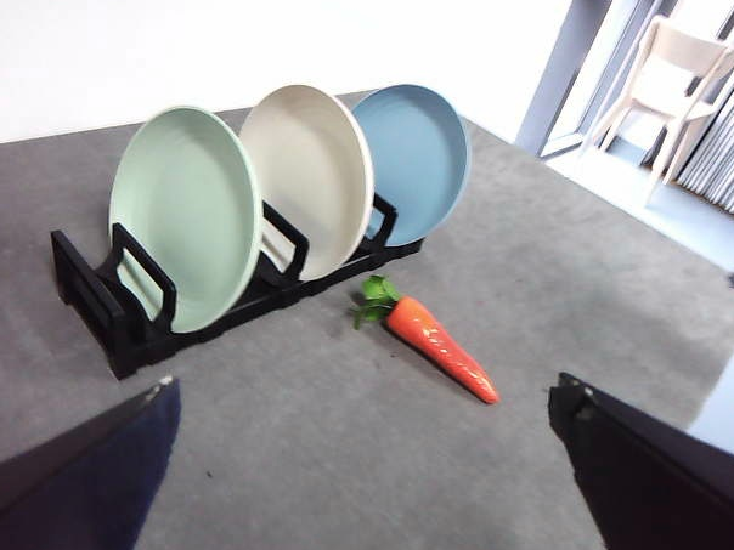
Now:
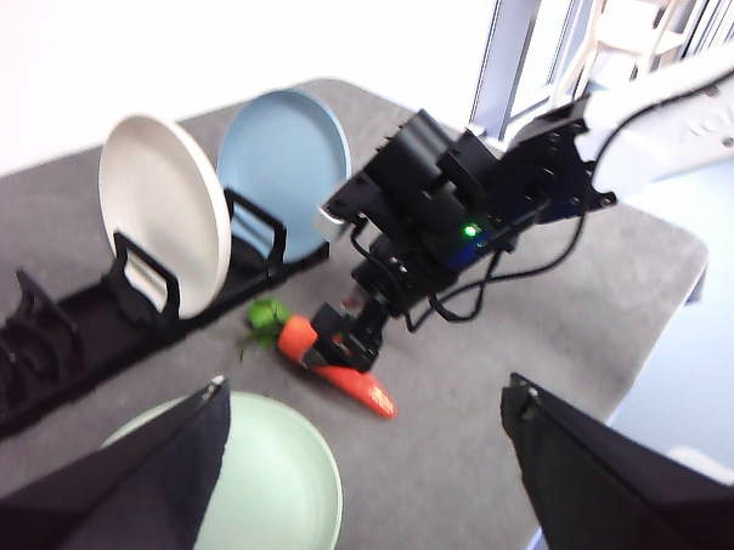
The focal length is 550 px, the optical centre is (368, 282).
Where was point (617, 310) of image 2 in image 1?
[686, 340]
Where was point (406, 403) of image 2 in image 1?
[504, 393]
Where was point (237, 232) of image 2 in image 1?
hidden
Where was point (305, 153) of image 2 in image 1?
[422, 149]
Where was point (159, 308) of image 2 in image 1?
[281, 270]
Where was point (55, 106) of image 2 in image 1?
[175, 69]
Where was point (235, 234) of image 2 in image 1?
hidden
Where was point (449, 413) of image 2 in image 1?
[542, 407]
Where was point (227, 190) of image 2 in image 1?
hidden
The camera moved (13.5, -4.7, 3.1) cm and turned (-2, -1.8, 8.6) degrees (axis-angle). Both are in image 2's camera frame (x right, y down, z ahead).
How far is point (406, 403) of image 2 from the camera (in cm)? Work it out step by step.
In image 1: (504, 393)
Lens distortion: small
Without the rotation = (504, 393) rotated by (2, 1.8, -8.6) degrees = (535, 351)
Shift in x = 535 − 406 = 129 px
Pixels from centre = 535 − 368 = 167 px
Depth = (focal length × move right − pixels from centre × move ahead) ÷ shift = (550 × 13.5 − 167 × 3.1) ÷ 129 = (7425 − 517.7) ÷ 129 = 6907.3 ÷ 129 = 53.5 cm
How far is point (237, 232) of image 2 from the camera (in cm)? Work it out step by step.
In image 1: hidden, so can't triangulate
Depth by eye ≈ 66.1 cm
